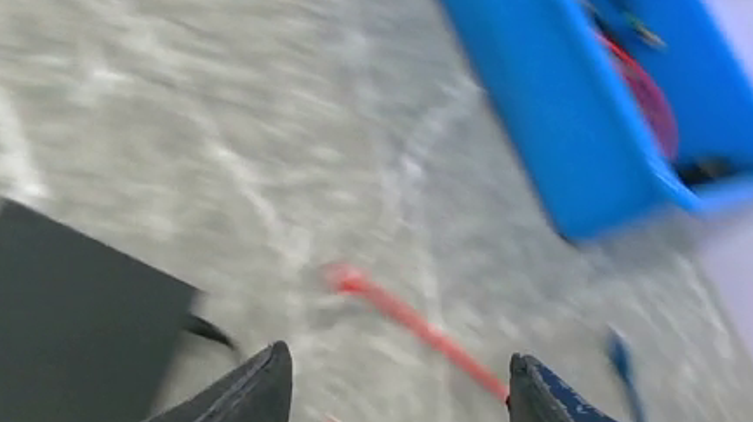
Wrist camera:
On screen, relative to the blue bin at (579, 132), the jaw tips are lower.
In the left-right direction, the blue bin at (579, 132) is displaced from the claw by 12.5 centimeters right.
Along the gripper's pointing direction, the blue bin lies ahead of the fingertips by 36.4 centimeters.
